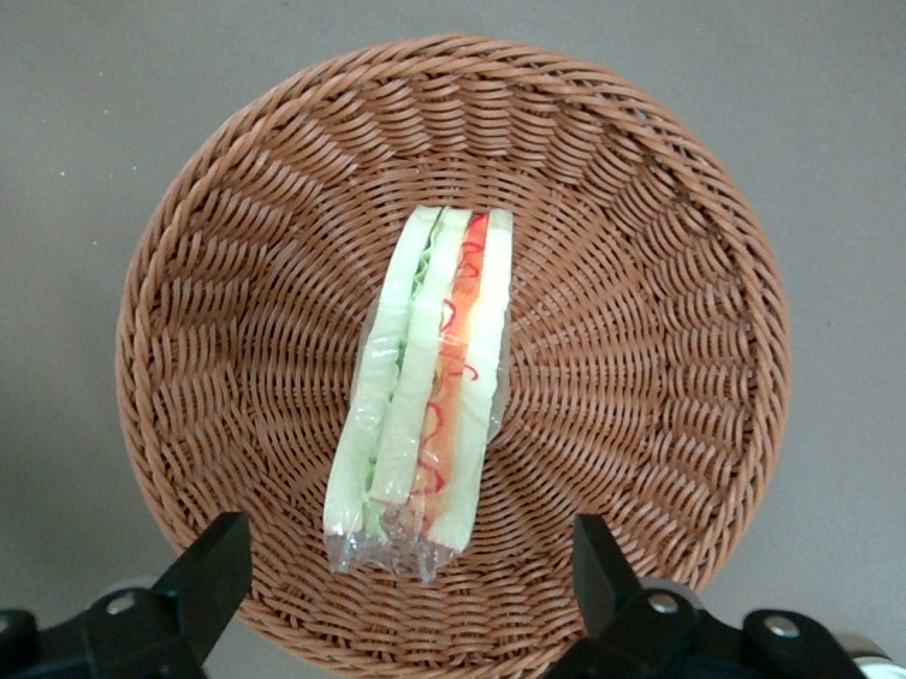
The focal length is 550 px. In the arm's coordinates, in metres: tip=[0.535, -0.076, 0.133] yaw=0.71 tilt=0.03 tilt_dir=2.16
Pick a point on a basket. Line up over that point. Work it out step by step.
Basket: pixel (637, 283)
Where the gripper would land: (417, 513)
Error right in the picture ≈ 0.104 m
Error up in the picture ≈ 0.067 m
Picture right, in the arm's axes = (cos(yaw), sin(yaw)) = (cos(0.71), sin(0.71)) = (0.758, 0.652)
Picture up, in the arm's axes = (-sin(yaw), cos(yaw)) = (-0.652, 0.758)
Move = error right · picture right + error up · picture up = 0.104 · (0.758, 0.652) + 0.067 · (-0.652, 0.758) = (0.035, 0.119) m
Target = tip + move = (0.535, -0.076) + (0.035, 0.119) = (0.570, 0.043) m
Distance to move = √(0.035² + 0.119²) = 0.124 m
Lined up already (within 0.02 m)? 0.124 ≥ 0.02, so no
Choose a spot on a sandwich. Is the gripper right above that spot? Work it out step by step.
Sandwich: pixel (421, 389)
Where the gripper would land: (417, 513)
Error right in the picture ≈ 0.000 m
Error up in the picture ≈ 0.033 m
Picture right, in the arm's axes = (cos(yaw), sin(yaw)) = (cos(0.71), sin(0.71)) = (0.758, 0.652)
Picture up, in the arm's axes = (-sin(yaw), cos(yaw)) = (-0.652, 0.758)
Move = error right · picture right + error up · picture up = 0.000 · (0.758, 0.652) + 0.033 · (-0.652, 0.758) = (-0.022, 0.025) m
Target = tip + move = (0.535, -0.076) + (-0.022, 0.025) = (0.513, -0.051) m
Distance to move = √((-0.022)² + 0.025²) = 0.033 m
Lined up (within 0.02 m)? 0.033 ≥ 0.02, so no
